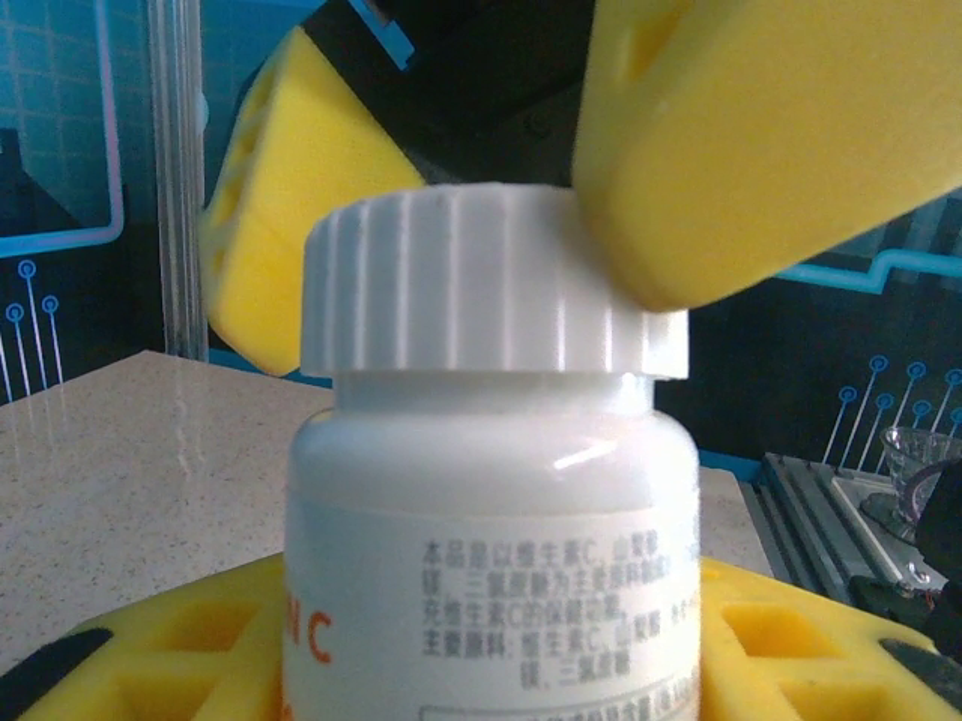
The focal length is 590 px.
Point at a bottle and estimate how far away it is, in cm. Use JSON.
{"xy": [489, 571], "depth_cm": 4.5}
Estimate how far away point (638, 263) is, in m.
0.05
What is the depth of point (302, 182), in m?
0.10
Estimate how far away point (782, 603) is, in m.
0.07
